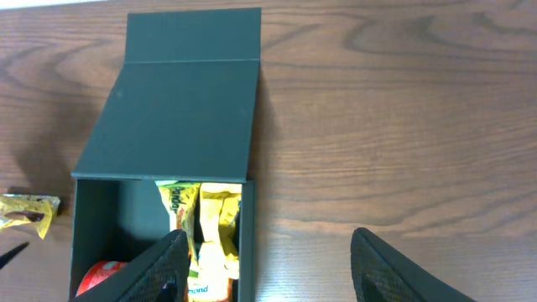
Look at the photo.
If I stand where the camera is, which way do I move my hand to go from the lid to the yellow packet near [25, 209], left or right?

left

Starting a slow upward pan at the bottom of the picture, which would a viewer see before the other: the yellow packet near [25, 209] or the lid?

the yellow packet

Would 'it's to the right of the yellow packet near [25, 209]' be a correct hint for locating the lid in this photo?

yes

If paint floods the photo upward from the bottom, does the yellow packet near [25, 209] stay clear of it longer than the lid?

no

